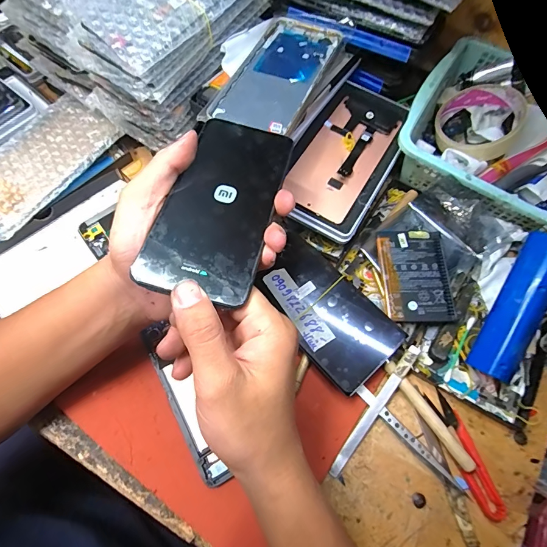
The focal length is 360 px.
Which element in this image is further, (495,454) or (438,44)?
(438,44)

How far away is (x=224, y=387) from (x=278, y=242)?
94 millimetres

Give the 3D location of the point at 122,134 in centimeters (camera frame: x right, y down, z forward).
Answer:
(-16.8, -15.4, 39.7)

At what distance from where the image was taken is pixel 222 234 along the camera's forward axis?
0.24 metres

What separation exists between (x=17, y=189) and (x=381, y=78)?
41.1cm

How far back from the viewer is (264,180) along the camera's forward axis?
26.5cm

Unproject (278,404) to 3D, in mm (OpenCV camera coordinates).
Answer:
(3, 76, 206)

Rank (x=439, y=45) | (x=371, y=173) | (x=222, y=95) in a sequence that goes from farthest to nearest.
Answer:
(x=439, y=45) → (x=371, y=173) → (x=222, y=95)

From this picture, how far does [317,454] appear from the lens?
301mm

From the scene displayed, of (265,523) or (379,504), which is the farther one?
(379,504)

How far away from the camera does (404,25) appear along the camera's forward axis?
350 millimetres

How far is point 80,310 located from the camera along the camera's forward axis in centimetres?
25.1

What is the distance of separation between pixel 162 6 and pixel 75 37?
7.9 cm

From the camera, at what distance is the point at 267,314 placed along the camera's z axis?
218 millimetres

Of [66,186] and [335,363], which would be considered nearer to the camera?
[335,363]

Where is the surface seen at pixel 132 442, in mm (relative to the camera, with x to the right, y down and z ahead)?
(-118, 142, 300)

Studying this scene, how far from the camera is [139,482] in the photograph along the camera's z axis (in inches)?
11.46

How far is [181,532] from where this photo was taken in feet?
0.92

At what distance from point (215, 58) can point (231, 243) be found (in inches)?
9.07

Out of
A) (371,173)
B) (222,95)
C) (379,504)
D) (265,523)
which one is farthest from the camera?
(371,173)

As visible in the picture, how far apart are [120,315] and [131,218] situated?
0.237 feet

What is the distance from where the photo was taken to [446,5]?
303 mm

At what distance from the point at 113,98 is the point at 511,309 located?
0.41 metres
